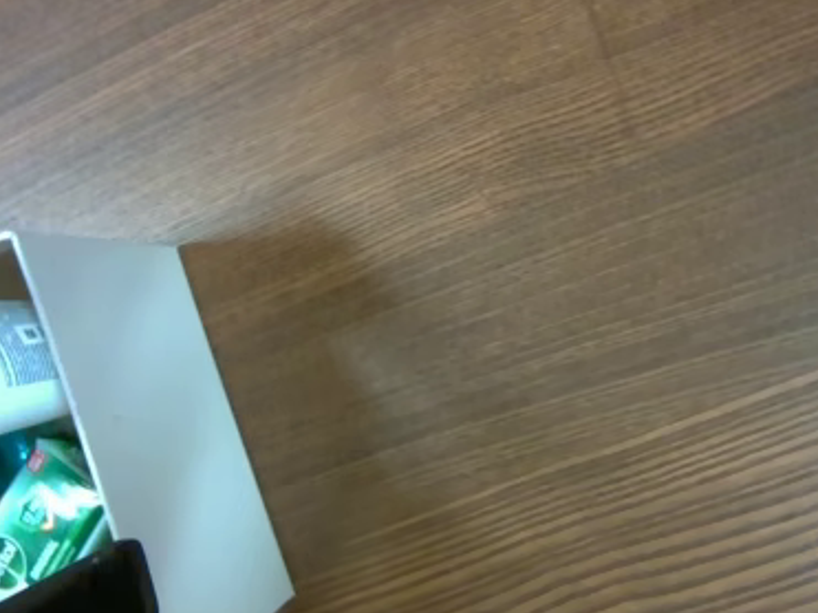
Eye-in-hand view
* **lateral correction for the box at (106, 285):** left
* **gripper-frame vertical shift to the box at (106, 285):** down by 4.1 centimetres
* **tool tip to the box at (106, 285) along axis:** 20.4 centimetres
